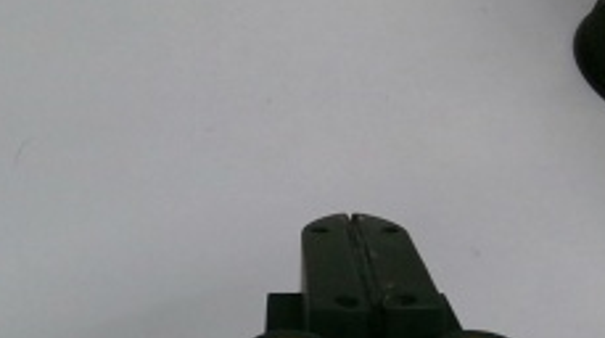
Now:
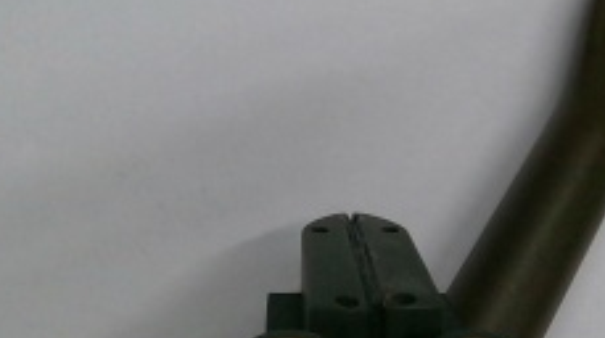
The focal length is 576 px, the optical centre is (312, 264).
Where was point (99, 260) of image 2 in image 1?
out of view
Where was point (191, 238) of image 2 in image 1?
out of view
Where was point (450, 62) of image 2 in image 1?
out of view
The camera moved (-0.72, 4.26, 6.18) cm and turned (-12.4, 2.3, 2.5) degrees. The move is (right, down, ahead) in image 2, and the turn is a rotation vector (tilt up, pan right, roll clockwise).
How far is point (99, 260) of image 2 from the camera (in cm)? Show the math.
In image 1: out of view, so can't triangulate
Depth by eye ≈ 11.0 cm
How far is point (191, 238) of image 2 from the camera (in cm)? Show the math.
In image 1: out of view, so can't triangulate
Depth by eye ≈ 11.4 cm
